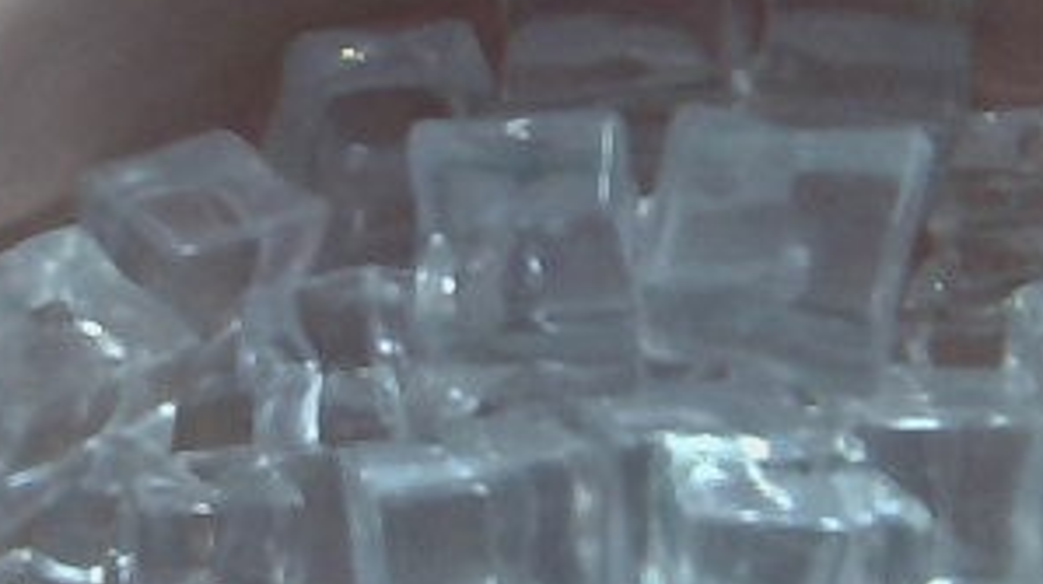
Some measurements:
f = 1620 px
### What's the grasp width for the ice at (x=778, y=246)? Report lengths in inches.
Somewhere near 1.0 inches.

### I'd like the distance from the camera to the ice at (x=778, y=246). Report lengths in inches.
It's about 6.2 inches away.

